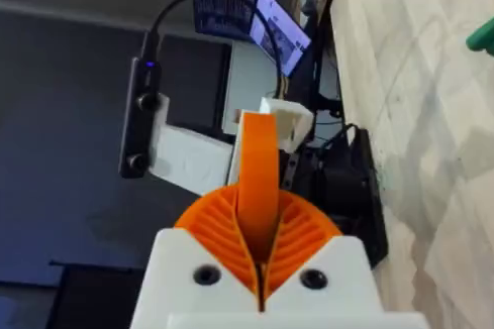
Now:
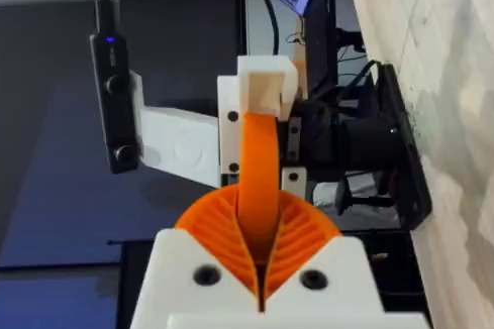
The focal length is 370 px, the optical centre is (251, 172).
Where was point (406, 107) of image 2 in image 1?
[375, 165]
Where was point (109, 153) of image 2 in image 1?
[123, 159]
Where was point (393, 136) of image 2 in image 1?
[363, 187]
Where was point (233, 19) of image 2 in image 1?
[218, 68]
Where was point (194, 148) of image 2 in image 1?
[203, 165]
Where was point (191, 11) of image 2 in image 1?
[179, 52]
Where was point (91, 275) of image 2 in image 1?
[20, 295]
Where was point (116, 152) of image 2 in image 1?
[130, 160]
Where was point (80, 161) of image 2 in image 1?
[36, 174]
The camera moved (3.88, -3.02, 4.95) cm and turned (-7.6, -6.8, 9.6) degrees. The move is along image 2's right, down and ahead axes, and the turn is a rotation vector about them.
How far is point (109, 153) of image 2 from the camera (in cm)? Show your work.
Match in image 1: (123, 159)
Lens distortion: small
Corrected for the turn = (123, 159) rotated by (7.6, 6.8, -9.6) degrees = (165, 128)
Disparity in x = 165 - 109 = 56 px
Pixels from centre = 165 - 251 = -86 px
Depth = (focal length * move right - pixels from centre * move ahead) / disparity = (370 * 3.88 - (-86) * 4.95) / 56 = (1435.6 - (-425.7)) / 56 = 1861.3 / 56 = 33.2 cm
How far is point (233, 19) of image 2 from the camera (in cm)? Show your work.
Match in image 1: (218, 68)
Lens distortion: small
Corrected for the turn = (218, 68) rotated by (7.6, 6.8, -9.6) degrees = (240, 17)
Disparity in x = 240 - 233 = 7 px, too small to triangulate
Depth ~ 260.8 cm
